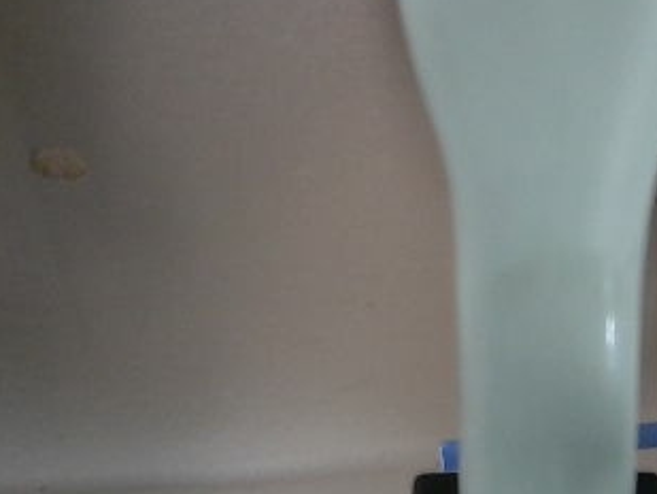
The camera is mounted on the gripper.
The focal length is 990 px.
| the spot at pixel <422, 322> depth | 22.2 cm |
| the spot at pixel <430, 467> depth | 25.3 cm |
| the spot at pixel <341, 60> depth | 18.1 cm |
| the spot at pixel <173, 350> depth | 22.7 cm |
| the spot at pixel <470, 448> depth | 13.6 cm |
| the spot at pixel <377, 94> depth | 18.5 cm |
